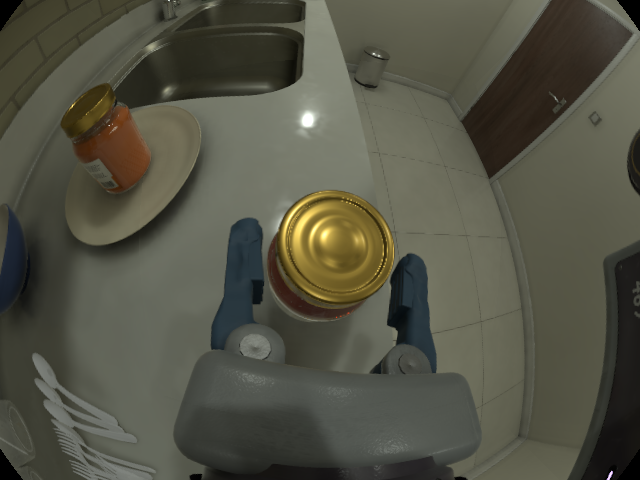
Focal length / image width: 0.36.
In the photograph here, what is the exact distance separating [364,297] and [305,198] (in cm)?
5.4

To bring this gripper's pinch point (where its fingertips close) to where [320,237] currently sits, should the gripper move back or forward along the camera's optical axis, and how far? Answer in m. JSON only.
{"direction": "back", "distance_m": 0.017}

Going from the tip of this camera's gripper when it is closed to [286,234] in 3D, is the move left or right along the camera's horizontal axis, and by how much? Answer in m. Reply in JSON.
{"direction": "left", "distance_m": 0.021}

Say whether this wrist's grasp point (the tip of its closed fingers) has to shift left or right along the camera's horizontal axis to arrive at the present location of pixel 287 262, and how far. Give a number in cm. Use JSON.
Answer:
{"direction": "left", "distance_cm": 2.0}

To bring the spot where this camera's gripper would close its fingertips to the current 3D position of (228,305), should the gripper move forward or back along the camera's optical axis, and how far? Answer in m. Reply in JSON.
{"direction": "back", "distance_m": 0.052}

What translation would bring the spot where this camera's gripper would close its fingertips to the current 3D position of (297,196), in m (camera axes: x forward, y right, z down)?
(0.102, -0.028, -0.049)

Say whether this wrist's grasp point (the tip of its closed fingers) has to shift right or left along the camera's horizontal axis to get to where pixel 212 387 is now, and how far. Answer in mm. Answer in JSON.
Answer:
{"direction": "left", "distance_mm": 27}

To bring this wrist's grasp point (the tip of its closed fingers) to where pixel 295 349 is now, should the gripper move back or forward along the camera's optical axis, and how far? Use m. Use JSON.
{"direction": "forward", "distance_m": 0.051}

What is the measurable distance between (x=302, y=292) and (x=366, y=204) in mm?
55

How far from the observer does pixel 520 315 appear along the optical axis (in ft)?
4.130

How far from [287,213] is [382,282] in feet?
0.178

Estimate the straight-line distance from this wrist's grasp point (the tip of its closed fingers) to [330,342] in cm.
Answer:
9.9

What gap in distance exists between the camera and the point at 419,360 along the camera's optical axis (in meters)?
0.066

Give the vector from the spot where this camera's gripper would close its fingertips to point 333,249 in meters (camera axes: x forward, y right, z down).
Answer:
(-0.019, 0.000, -0.002)

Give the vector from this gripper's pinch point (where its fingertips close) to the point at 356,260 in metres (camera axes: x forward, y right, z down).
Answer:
(-0.018, 0.011, 0.003)

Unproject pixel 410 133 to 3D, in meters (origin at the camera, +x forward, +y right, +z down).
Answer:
(1.666, 0.750, -0.882)

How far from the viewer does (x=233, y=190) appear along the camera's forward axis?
215 millimetres

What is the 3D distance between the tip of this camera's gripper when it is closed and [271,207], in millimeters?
113

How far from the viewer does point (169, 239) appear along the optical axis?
0.609 ft

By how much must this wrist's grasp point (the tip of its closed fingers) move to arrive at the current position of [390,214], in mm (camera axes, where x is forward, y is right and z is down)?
(1204, 415, -159)
